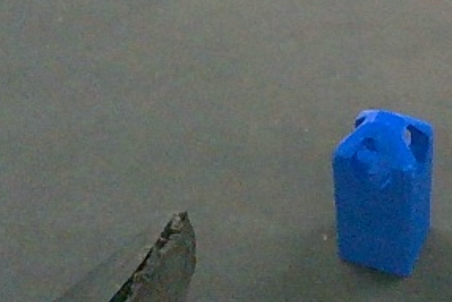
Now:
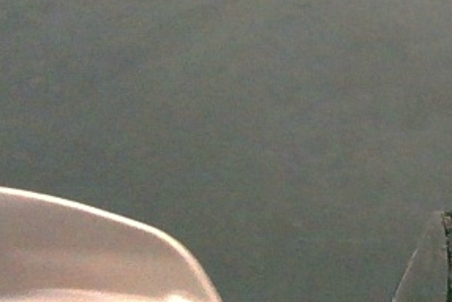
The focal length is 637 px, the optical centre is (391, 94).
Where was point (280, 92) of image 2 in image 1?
[288, 30]
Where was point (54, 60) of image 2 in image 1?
[74, 4]
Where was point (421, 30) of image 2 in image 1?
out of view
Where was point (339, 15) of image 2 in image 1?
out of view
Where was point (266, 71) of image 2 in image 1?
[274, 15]
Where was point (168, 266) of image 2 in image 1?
moved
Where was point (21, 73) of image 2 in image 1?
[43, 13]
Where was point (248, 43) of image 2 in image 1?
out of view
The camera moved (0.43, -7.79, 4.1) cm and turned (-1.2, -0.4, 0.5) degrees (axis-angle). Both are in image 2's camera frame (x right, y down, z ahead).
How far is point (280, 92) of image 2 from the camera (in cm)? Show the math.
In image 1: (288, 30)
Lens distortion: small
Without the rotation = (288, 30) rotated by (1.2, 0.4, -0.5) degrees = (292, 17)
Shift in y = 17 - 92 = -75 px
Pixels from centre = 17 - 94 = -77 px
Depth = (focal length * move down - pixels from centre * move ahead) / shift = (637 * (-7.79) - (-77) * 4.1) / (-75) = (-4962.23 - (-315.7)) / (-75) = -4646.53 / (-75) = 62.0 cm
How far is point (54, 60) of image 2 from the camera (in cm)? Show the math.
In image 1: (74, 4)
Lens distortion: small
Without the rotation = (74, 4) rotated by (1.2, 0.4, -0.5) degrees = (78, -7)
Shift in y = -7 - 60 = -67 px
Pixels from centre = -7 - 94 = -101 px
Depth = (focal length * move down - pixels from centre * move ahead) / shift = (637 * (-7.79) - (-101) * 4.1) / (-67) = (-4962.23 - (-414.1)) / (-67) = -4548.13 / (-67) = 67.9 cm
